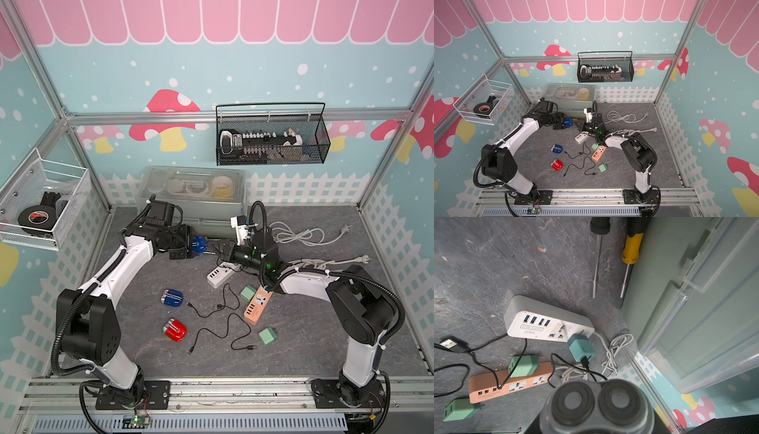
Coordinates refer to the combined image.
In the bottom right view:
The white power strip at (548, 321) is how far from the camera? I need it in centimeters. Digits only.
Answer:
20.8
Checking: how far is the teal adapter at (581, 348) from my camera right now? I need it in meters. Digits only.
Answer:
0.249
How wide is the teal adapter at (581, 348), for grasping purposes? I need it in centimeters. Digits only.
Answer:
4.2
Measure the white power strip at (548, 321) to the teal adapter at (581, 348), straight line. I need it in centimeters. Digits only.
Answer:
7.6
